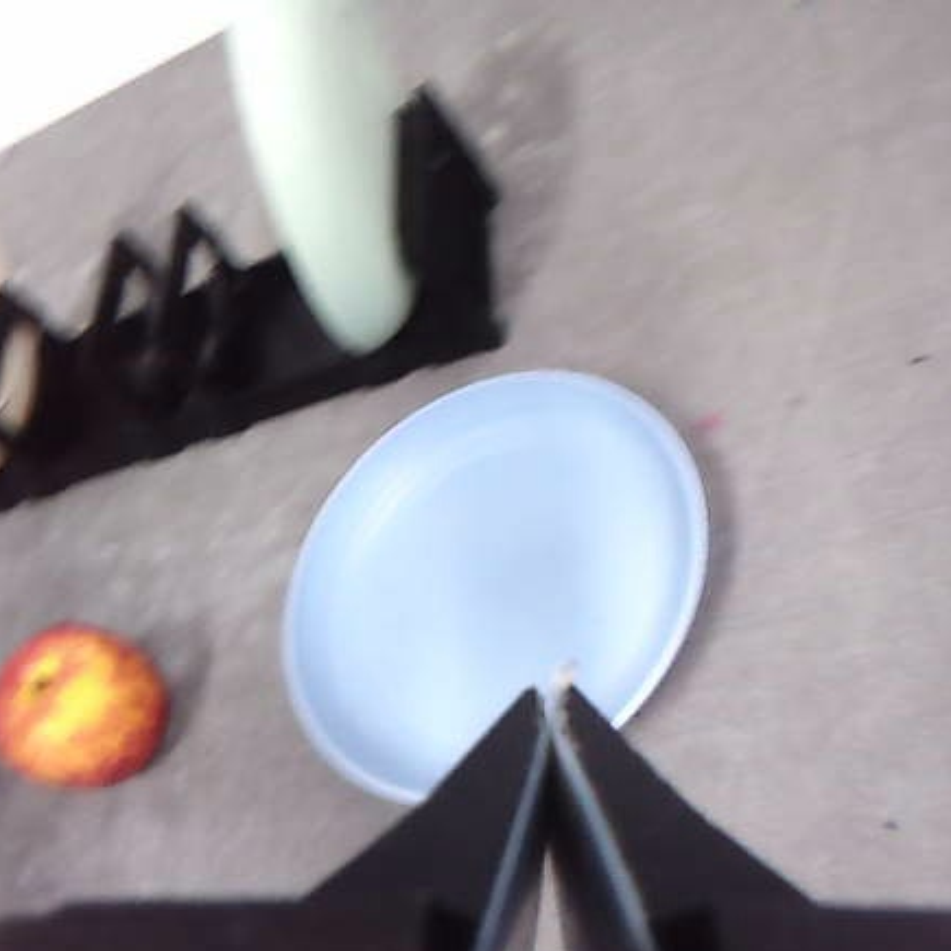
From the gripper, is the apple toward the left or right edge of the image?
[A] right
[B] left
Answer: B
In relation to the apple, is the blue plate seen at (517, 536) right or left in the image?
[A] right
[B] left
Answer: A
Picture-wise, does getting the apple to the blue plate seen at (517, 536) require moving it down or up?
[A] down
[B] up
Answer: B
